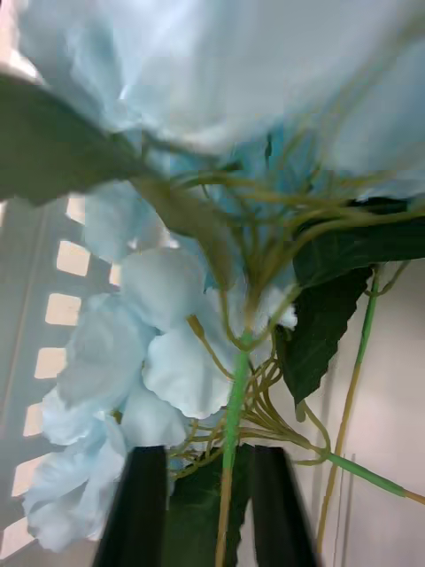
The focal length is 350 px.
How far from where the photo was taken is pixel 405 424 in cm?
17.6

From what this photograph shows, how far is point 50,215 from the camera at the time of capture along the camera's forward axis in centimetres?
15.5

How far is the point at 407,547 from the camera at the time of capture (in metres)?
0.17

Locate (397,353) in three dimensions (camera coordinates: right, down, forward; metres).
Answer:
(0.098, 0.037, 0.182)

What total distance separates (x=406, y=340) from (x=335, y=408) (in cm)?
5.2

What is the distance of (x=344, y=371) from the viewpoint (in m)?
0.19

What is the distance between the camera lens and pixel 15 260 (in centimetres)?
14.1

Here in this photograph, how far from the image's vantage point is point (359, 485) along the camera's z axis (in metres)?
0.18

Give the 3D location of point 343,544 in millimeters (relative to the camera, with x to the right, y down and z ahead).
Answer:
(68, 133, 175)

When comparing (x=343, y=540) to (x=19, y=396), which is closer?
(x=19, y=396)

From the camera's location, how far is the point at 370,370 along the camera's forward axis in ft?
0.60

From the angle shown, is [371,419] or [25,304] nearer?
[25,304]

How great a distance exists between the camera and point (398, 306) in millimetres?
186

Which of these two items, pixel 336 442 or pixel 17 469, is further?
pixel 336 442

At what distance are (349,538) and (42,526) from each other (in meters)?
0.15

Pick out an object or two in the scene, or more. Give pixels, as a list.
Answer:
- blue flower (168,345)

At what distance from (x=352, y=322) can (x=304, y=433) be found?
6.6 centimetres

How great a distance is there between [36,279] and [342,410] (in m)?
0.17
